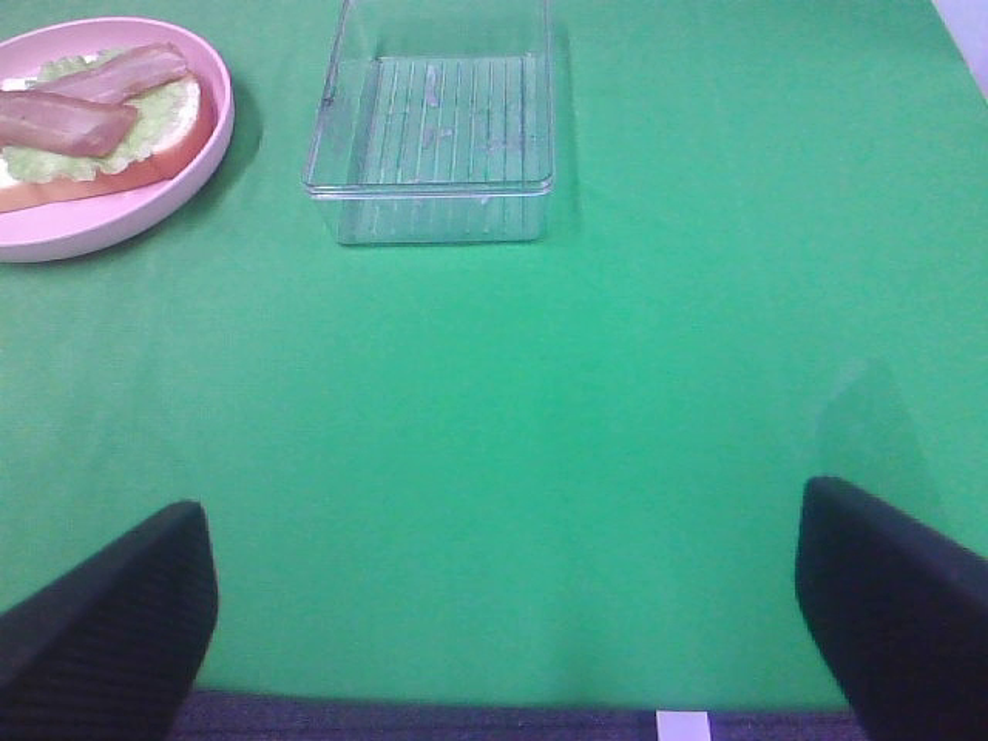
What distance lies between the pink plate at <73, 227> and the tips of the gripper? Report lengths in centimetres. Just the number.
42.0
